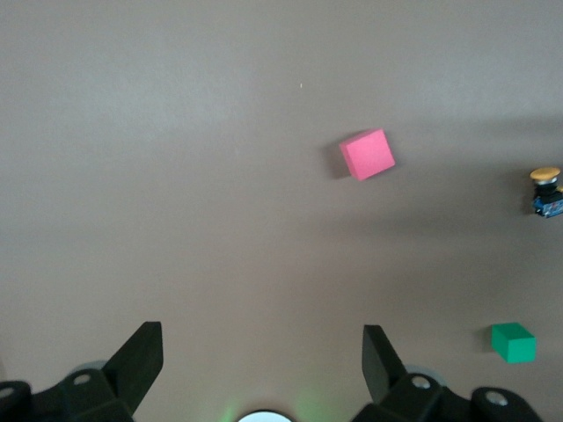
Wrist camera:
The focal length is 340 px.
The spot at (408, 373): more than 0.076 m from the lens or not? Yes
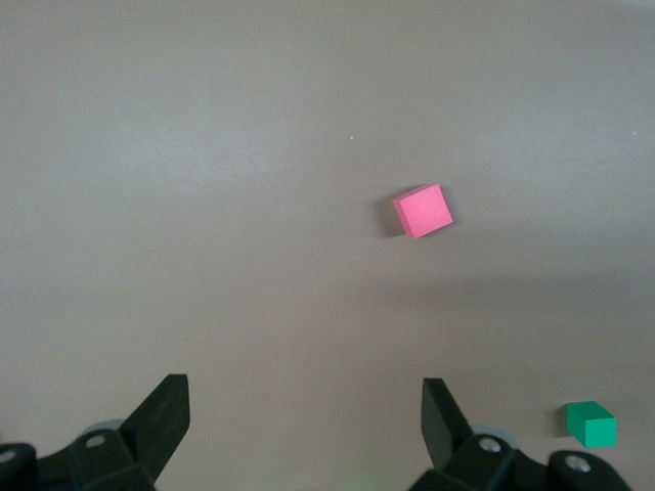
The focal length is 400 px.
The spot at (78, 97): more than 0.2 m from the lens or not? Yes
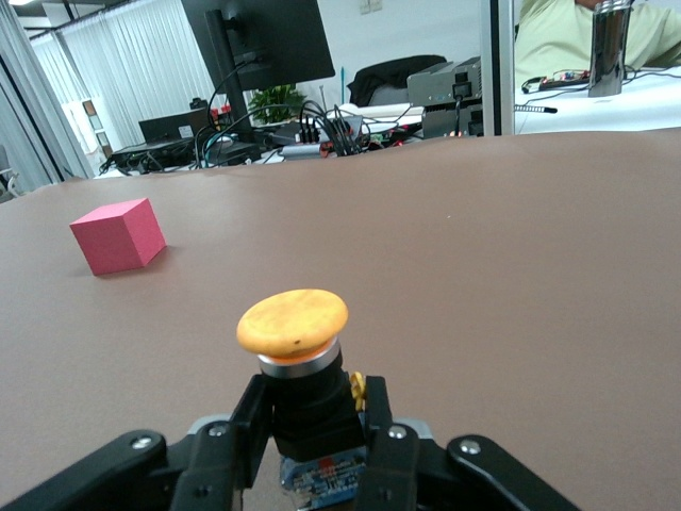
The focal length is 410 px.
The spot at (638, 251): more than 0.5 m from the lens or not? No
